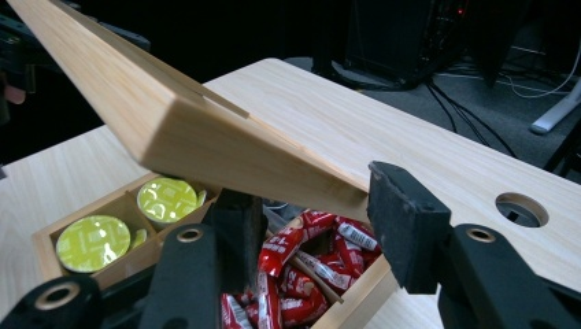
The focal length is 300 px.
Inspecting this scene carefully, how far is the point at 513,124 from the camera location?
1.438 metres

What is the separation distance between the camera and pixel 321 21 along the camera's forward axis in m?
1.540

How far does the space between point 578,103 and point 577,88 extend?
0.089m

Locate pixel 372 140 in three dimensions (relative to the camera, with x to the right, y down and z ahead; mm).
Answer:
(120, -35, 435)

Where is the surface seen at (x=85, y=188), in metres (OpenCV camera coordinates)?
(-0.276, 0.033, 0.400)

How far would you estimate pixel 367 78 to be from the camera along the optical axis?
1.810 metres

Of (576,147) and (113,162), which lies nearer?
(113,162)

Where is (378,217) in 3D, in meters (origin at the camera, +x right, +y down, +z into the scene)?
(0.027, 0.016, 0.091)

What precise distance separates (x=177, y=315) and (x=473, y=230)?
0.063 meters

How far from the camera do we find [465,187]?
359 mm

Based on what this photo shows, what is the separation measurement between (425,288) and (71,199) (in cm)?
44.5

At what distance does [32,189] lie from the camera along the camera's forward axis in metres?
0.406

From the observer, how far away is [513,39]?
1.320m

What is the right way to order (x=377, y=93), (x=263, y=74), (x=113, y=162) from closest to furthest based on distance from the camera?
1. (x=113, y=162)
2. (x=263, y=74)
3. (x=377, y=93)

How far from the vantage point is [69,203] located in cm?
38.0

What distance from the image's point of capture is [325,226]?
0.246 meters

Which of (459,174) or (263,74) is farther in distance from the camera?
(263,74)

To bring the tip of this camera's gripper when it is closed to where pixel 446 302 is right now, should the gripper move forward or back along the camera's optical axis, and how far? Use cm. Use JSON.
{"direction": "back", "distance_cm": 4.6}

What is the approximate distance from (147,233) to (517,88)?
81.05 inches

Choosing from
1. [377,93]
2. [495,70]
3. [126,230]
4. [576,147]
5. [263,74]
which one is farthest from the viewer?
[377,93]

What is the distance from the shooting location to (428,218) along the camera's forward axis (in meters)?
0.069

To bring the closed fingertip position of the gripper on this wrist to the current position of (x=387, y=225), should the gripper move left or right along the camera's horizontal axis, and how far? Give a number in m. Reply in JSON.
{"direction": "right", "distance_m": 0.019}

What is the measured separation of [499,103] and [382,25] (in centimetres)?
74.7

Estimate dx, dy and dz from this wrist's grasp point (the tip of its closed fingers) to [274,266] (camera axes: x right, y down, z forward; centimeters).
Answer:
(-1.9, 6.2, 8.6)

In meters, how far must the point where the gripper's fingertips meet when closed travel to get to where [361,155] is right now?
0.314

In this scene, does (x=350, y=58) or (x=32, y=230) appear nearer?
(x=32, y=230)

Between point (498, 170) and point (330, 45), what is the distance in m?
1.425
